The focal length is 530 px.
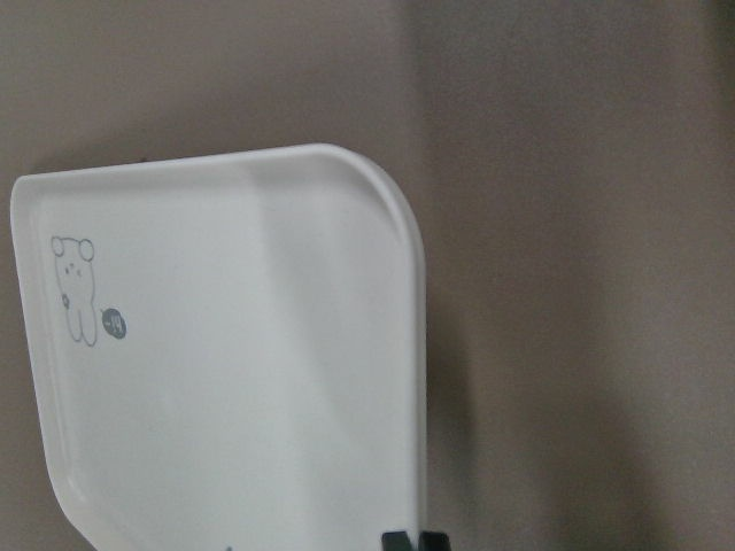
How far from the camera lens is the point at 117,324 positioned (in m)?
0.291

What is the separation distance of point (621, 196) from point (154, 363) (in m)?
0.239

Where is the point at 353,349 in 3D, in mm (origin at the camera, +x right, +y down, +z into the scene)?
(-6, 29, 205)

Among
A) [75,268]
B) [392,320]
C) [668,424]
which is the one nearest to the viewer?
[392,320]

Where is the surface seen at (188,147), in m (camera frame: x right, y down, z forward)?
(-0.100, -0.070, 0.295)

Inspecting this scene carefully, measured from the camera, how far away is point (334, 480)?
0.710 ft

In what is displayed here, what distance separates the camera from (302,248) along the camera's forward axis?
214mm

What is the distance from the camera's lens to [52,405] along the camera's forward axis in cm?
34.4

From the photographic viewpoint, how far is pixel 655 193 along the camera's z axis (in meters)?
0.229

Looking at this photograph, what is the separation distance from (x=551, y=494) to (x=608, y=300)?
0.103 m

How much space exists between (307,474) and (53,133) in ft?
0.841

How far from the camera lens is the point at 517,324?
257 mm

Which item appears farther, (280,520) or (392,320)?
(280,520)

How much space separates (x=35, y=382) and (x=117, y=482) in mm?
87

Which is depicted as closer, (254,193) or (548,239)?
(254,193)

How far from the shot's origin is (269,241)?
8.76 inches

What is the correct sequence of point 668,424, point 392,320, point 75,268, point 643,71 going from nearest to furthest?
1. point 392,320
2. point 643,71
3. point 668,424
4. point 75,268

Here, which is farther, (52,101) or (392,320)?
(52,101)

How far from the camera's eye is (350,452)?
0.690ft

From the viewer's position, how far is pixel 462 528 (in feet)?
0.932

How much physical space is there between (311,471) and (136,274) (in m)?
0.138

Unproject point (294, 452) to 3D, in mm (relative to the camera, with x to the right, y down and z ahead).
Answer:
(-32, 77, 227)

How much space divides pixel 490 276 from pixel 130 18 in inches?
9.47
